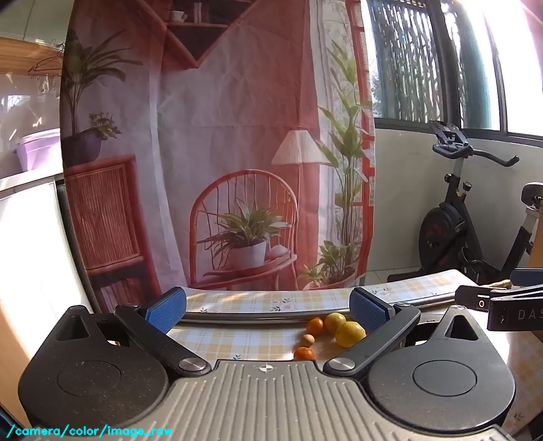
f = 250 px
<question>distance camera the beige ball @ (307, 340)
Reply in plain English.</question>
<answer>The distance from the camera to the beige ball @ (307, 340) is 47.2 centimeters.</answer>
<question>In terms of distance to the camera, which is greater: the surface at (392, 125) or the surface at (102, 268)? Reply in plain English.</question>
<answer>Comparing the surface at (102, 268) and the surface at (392, 125), the more distant object is the surface at (392, 125).</answer>
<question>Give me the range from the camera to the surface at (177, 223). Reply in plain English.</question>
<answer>The distance from the camera to the surface at (177, 223) is 70.9 centimeters.</answer>
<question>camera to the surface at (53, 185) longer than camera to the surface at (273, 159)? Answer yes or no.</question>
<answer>yes</answer>
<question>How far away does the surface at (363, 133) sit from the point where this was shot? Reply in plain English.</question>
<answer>The depth of the surface at (363, 133) is 103.0 centimeters.</answer>
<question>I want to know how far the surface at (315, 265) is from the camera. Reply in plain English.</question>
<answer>Looking through the camera, the surface at (315, 265) is about 107.5 centimeters away.</answer>
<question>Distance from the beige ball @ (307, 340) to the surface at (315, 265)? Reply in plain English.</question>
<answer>The surface at (315, 265) and the beige ball @ (307, 340) are 61.9 centimeters apart.</answer>
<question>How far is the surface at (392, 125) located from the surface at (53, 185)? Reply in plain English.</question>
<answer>distance from the surface at (392, 125) to the surface at (53, 185) is roughly 203.4 centimeters</answer>
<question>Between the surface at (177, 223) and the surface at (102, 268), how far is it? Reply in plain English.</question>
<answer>A string stretched from the surface at (102, 268) to the surface at (177, 223) would measure 26.2 centimeters.</answer>
